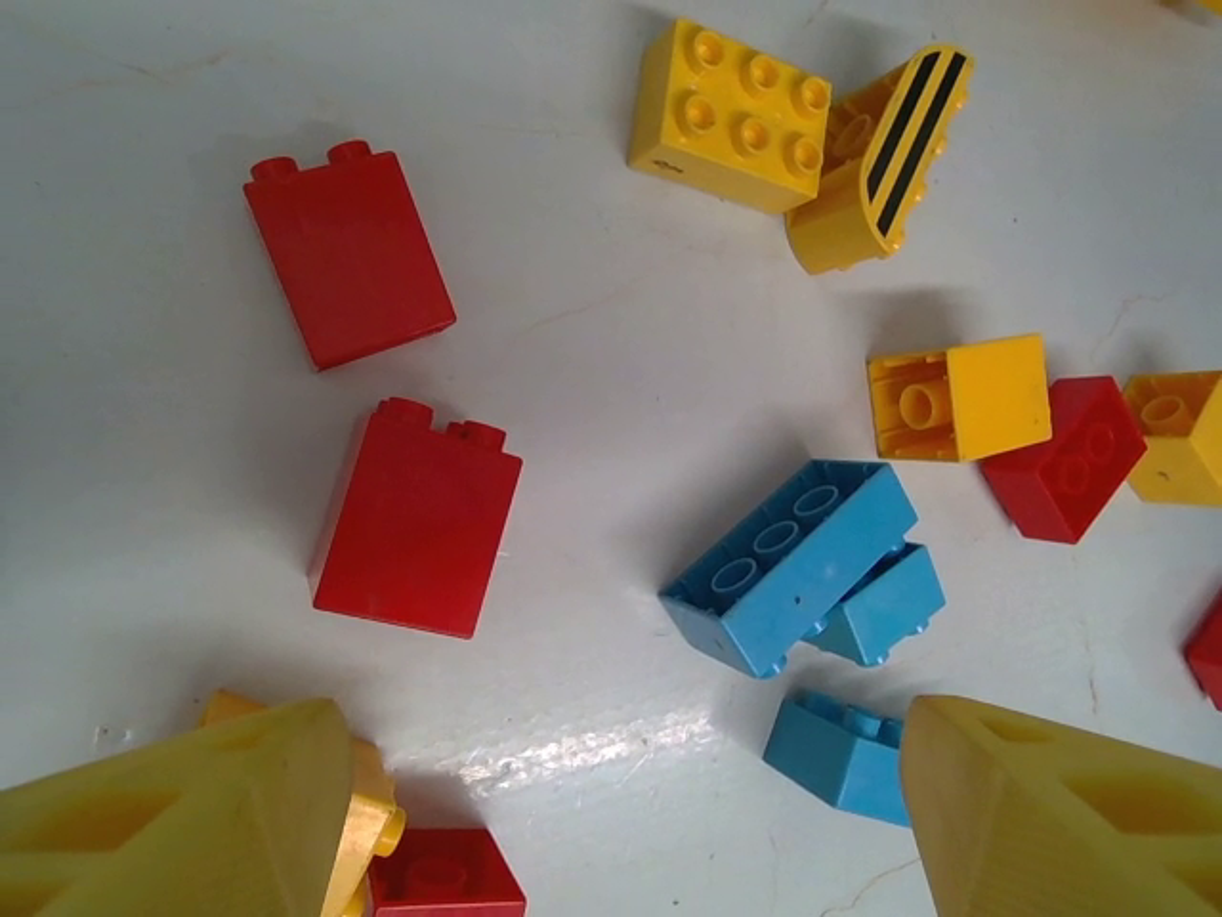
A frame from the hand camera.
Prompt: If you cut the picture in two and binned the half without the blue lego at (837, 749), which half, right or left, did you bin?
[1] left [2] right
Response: 1

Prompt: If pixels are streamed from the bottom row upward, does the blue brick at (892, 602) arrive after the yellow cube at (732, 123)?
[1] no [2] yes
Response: 1

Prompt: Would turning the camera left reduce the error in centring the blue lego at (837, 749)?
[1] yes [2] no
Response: 2

